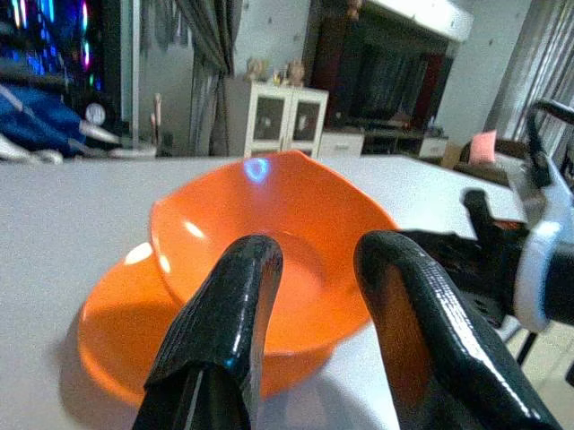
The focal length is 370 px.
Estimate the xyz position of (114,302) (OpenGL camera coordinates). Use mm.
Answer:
(-142, -71, -295)

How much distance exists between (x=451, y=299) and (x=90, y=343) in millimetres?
262

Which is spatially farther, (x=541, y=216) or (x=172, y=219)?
(x=172, y=219)

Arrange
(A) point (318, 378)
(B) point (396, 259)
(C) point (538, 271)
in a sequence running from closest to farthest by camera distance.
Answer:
(B) point (396, 259)
(C) point (538, 271)
(A) point (318, 378)

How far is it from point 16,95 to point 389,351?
99.7cm

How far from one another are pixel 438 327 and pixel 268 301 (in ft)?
0.123

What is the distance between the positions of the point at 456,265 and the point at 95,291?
0.916 ft

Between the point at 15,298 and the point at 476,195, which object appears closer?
the point at 476,195

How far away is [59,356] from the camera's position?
0.248 m

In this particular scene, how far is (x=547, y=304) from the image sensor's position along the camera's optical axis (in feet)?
0.646

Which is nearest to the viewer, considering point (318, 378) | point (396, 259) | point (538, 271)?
point (396, 259)

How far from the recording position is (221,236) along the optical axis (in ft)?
1.014

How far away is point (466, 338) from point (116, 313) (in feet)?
0.939

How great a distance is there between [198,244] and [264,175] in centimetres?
8.2

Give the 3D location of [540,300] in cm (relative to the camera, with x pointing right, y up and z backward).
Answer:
(13.5, -4.7, -19.6)

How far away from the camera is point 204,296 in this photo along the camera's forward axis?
6.9 cm

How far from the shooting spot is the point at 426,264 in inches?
2.91

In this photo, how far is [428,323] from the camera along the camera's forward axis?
61mm

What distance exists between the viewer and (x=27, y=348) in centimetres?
24.8

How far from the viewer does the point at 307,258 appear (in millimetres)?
302

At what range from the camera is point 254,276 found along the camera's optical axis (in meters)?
0.072

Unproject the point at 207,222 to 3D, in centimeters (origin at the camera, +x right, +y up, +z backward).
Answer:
(-7.0, -0.7, -31.0)
